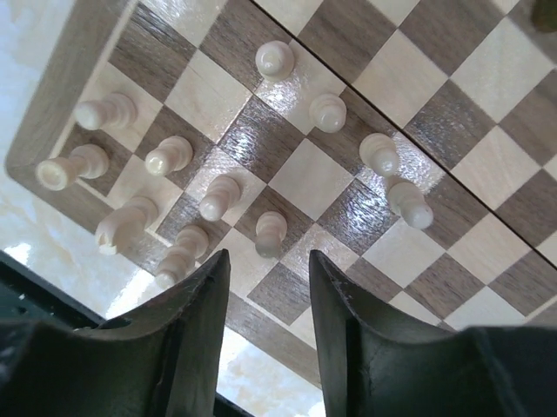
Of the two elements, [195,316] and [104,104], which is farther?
[104,104]

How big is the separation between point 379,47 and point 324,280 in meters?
0.101

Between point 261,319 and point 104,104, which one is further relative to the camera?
point 261,319

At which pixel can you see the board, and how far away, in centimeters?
[487,226], 16.6 centimeters

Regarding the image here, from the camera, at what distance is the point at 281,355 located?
206 millimetres

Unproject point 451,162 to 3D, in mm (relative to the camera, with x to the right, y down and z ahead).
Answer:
(80, -22, 157)

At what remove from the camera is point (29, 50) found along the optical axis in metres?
0.179

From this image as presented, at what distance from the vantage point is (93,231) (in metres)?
0.187

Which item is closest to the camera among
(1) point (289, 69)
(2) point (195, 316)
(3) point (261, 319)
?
(2) point (195, 316)

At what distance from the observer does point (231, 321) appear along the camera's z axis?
201 mm

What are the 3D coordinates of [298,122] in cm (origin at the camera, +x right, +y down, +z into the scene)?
(0.9, -4.0, 15.6)

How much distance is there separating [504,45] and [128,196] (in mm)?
185

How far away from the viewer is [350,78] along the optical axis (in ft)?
0.484

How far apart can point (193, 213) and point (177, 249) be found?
0.086 feet

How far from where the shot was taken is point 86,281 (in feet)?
0.749

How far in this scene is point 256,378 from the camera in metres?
0.246

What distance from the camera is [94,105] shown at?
0.136 meters

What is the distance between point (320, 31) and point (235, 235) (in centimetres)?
10.4
